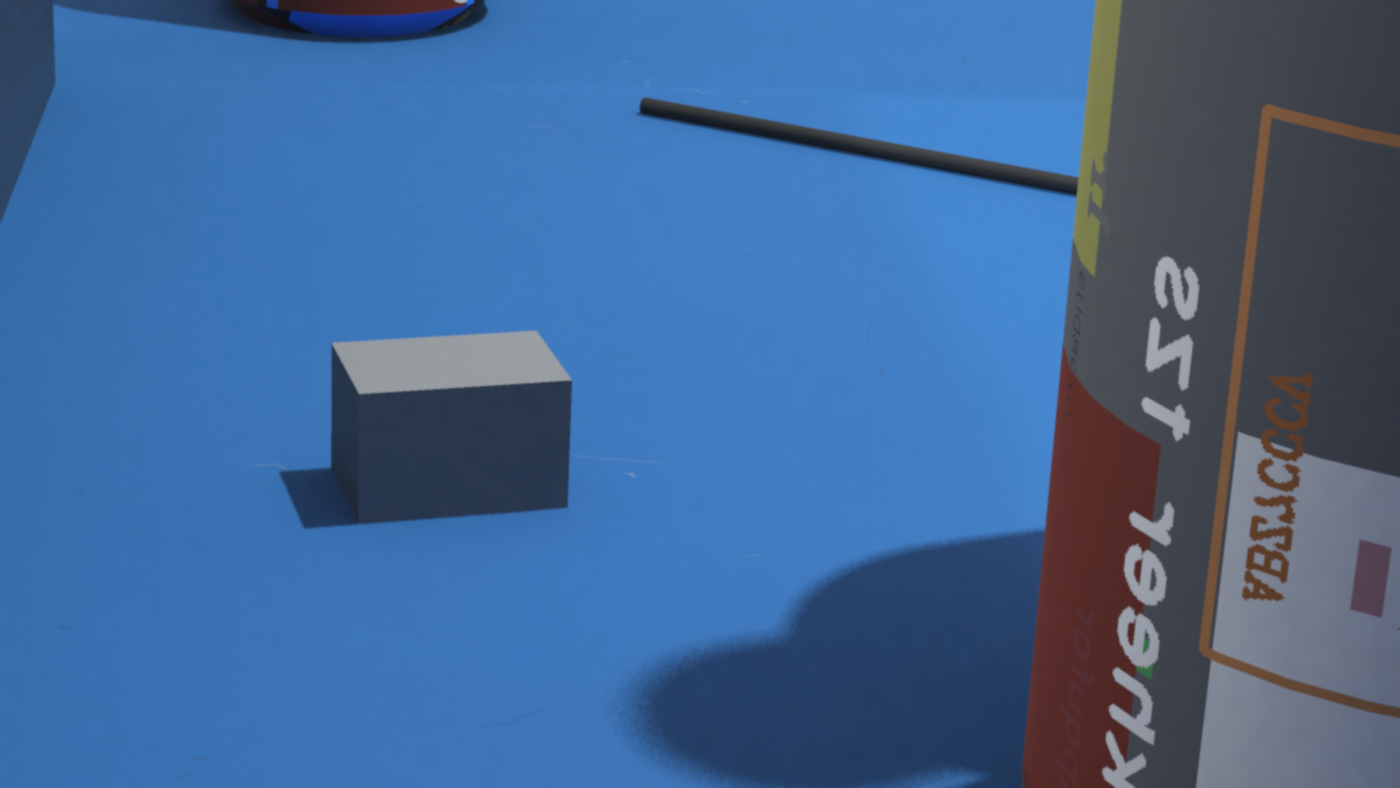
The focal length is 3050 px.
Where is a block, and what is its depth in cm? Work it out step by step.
Location: (450, 426)
Edges: (331, 434), (570, 419)
Size in the image = √((570 − 331)² + (434 − 419)²) = 239 px
Actual size ≈ 3.2 cm
Depth = focal length × actual size ÷ size in the image = 3050 × 3.2 ÷ 239 = 40.8 cm
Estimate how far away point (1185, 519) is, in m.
0.276
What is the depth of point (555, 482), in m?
0.402
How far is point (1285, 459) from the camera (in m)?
0.266
